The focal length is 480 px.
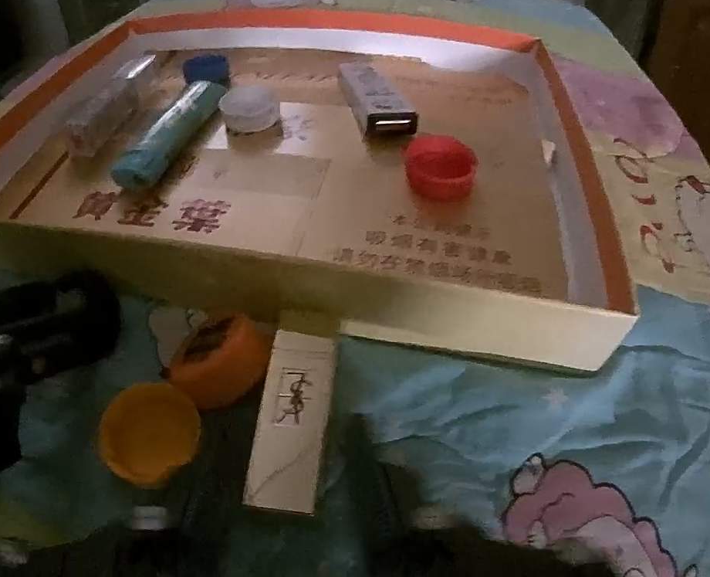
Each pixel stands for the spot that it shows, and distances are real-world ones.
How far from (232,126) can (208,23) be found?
13.5 cm

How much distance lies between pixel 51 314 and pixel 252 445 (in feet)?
0.23

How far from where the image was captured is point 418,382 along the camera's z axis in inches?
5.54

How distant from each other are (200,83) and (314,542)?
231 millimetres

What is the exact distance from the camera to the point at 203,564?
6.7 centimetres

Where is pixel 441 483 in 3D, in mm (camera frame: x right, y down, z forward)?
(25, 53, 122)

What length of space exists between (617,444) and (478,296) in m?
0.07

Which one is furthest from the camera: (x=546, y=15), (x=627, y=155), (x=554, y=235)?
(x=546, y=15)

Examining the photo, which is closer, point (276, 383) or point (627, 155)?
point (276, 383)

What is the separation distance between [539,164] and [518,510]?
0.16 meters

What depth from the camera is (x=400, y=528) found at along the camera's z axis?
73 millimetres

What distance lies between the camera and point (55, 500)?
0.11 m

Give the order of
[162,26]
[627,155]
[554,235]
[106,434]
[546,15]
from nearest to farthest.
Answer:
[106,434] < [554,235] < [627,155] < [162,26] < [546,15]

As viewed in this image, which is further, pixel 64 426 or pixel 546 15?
pixel 546 15

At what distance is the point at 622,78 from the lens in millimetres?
327

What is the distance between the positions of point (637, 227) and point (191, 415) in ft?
0.67

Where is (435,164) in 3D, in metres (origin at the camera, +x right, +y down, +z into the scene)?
(0.035, -0.053, 0.199)

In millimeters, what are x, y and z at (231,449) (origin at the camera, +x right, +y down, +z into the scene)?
(-27, 37, 102)

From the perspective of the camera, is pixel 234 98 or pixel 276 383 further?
pixel 234 98

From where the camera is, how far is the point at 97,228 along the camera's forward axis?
0.18m

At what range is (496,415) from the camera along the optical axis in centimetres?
13.5

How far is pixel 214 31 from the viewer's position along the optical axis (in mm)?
295

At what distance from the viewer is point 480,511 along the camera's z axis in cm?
11.7
